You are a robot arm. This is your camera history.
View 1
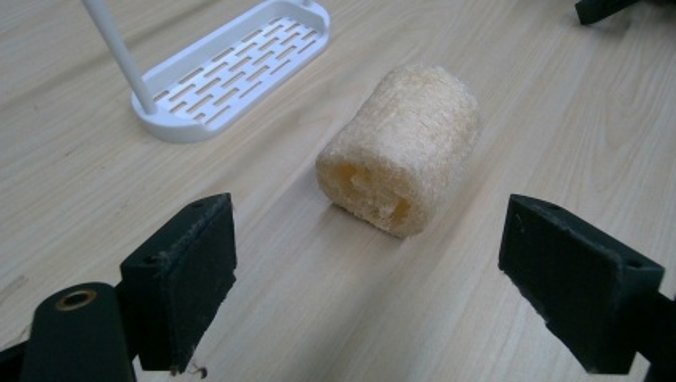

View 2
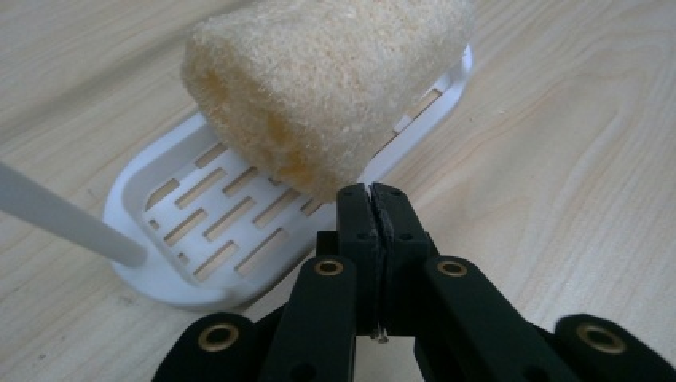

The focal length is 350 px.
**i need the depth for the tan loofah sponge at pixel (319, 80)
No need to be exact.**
0.09 meters

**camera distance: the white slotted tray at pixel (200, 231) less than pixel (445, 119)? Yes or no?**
yes

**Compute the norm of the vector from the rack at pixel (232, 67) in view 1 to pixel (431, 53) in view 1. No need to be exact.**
0.16 meters

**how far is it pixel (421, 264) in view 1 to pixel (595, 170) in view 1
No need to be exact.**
0.14 meters

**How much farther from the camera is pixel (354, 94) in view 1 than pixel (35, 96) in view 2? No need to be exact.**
0.10 meters

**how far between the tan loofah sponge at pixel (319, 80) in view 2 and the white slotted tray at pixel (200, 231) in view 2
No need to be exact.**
0.07 meters

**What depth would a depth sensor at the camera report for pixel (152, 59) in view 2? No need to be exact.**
0.17 meters

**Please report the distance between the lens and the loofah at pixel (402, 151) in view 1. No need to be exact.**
0.15 meters

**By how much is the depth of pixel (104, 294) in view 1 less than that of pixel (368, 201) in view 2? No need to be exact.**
0.03 meters

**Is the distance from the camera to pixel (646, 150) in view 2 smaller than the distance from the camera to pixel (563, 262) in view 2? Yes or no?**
no

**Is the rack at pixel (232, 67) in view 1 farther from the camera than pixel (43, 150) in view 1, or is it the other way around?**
the rack at pixel (232, 67) in view 1

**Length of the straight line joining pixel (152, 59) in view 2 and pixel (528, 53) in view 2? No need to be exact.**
0.19 meters

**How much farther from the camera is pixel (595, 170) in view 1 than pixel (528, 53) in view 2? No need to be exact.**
0.05 meters

